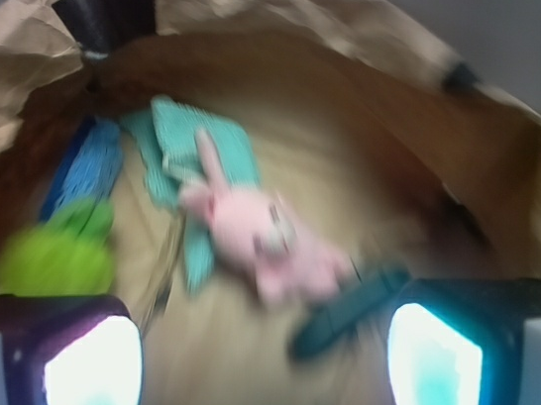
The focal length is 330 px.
Along the camera's viewing axis, the spot at column 22, row 23 is 10 cm out.
The distance between the lens and the spot at column 78, row 45 is 11 cm.
The distance between the lens and the spot at column 97, row 226 is 14 cm.
The camera is separated from the spot at column 1, row 52 by 10 cm.
Out of the spot at column 69, row 42 and the spot at column 94, row 229, the one further from the camera is the spot at column 94, row 229.
The spot at column 3, row 115 appears at a camera distance of 10 cm.
